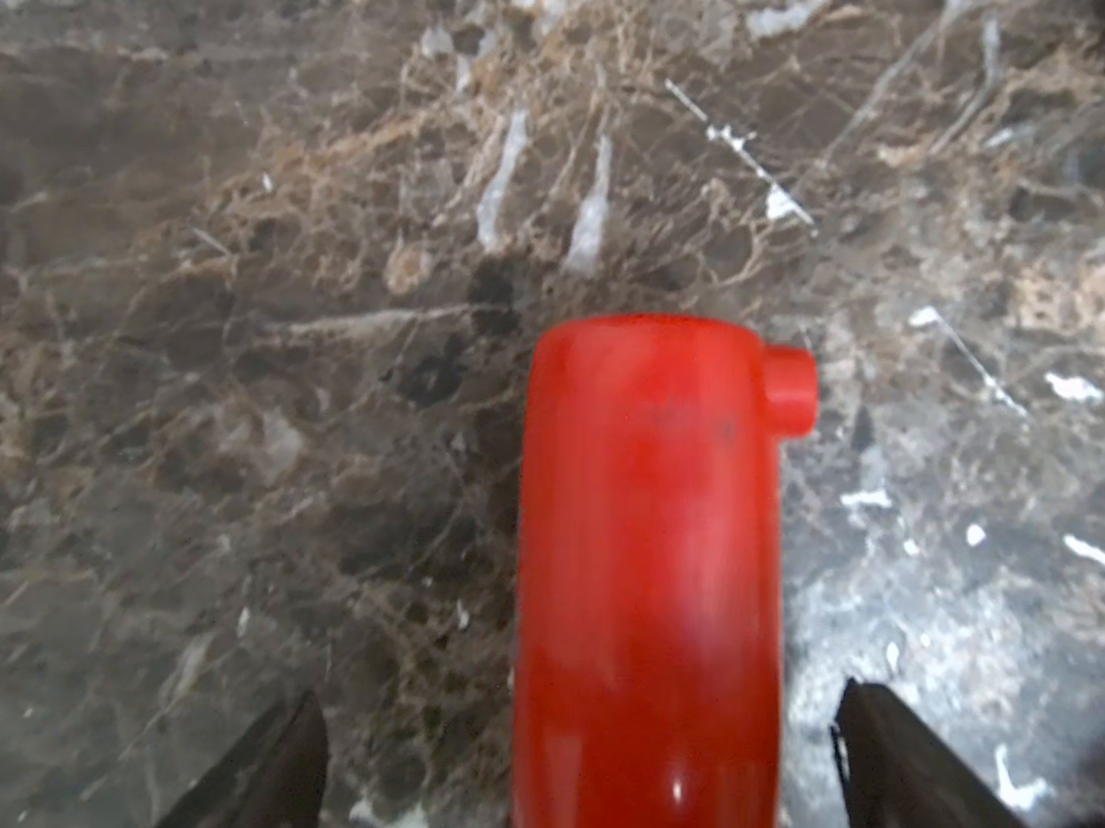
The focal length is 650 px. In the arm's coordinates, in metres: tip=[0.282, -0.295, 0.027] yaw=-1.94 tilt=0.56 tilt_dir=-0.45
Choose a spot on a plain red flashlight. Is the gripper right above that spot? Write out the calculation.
Plain red flashlight: pixel (650, 559)
Spot straight below the gripper: (580, 724)
Offset right in the image ≈ 0.008 m
Offset up in the image ≈ 0.027 m
Image right, in the arm's axes = (cos(yaw), sin(yaw)) = (cos(-1.94), sin(-1.94)) = (-0.361, -0.933)
Image up, in the arm's axes = (-sin(yaw), cos(yaw)) = (0.933, -0.361)
Move = offset right · image right + offset up · image up = 0.008 · (-0.361, -0.933) + 0.027 · (0.933, -0.361) = (0.022, -0.017) m
New position = tip + move = (0.282, -0.295) + (0.022, -0.017) = (0.304, -0.312) m
Distance to move = √(0.022² + (-0.017)²) = 0.028 m
Lined up (within 0.02 m)? 0.028 ≥ 0.02, so no
